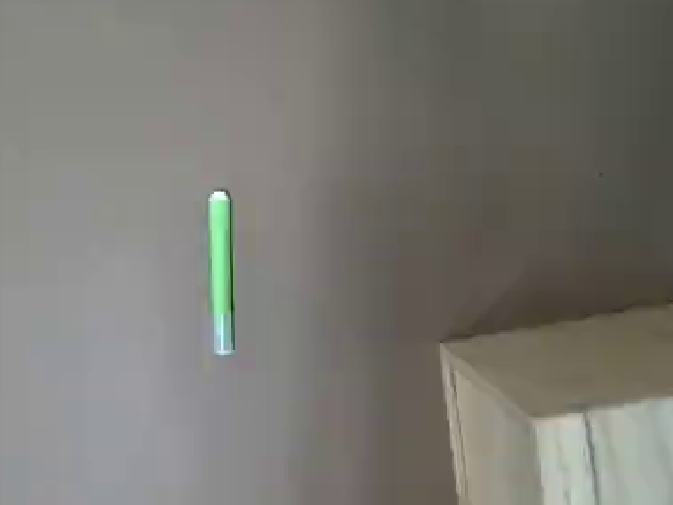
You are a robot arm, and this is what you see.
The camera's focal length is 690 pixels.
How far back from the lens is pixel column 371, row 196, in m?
0.564 m.
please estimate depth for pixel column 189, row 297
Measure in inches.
Its depth is about 21.7 in.
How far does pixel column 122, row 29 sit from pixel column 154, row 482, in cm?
~37.1 cm
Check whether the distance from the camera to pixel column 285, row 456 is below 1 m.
yes
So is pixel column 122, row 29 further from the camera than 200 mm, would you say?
yes
